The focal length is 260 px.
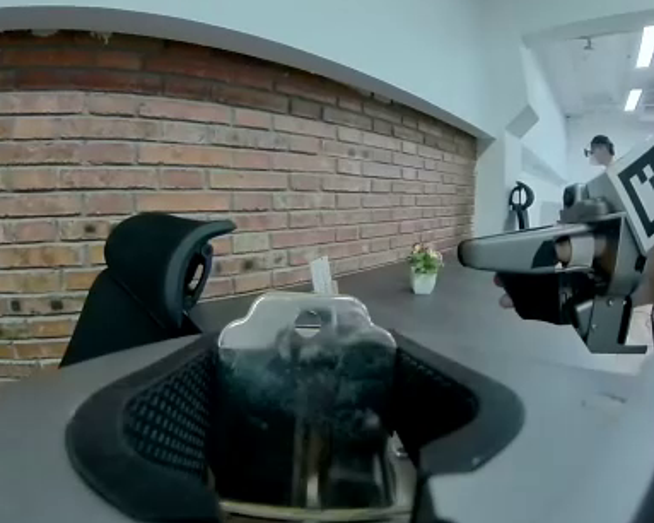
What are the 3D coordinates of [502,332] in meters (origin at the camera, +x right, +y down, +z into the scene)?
(0.403, 0.173, 0.548)

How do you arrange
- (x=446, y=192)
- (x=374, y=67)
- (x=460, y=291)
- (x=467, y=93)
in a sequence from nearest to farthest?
(x=374, y=67) < (x=460, y=291) < (x=467, y=93) < (x=446, y=192)

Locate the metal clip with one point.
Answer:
(308, 373)

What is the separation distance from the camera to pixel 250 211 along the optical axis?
67.0cm

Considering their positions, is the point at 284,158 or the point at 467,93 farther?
the point at 467,93

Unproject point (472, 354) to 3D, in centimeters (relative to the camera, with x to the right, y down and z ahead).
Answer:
(28.5, 18.9, 48.2)

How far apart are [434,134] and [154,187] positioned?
1220mm

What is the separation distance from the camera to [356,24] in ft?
1.884

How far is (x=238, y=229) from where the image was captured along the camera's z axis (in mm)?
663

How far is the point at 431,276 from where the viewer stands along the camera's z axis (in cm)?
75.7

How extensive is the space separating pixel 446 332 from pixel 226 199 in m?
0.622

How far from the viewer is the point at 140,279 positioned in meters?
0.268

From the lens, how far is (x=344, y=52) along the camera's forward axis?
22.67 inches

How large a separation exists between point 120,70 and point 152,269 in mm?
531

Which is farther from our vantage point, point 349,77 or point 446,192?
point 446,192

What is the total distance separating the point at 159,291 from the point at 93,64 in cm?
58.8

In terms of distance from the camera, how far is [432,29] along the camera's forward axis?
0.790m

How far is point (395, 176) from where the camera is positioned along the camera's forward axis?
1.007 metres
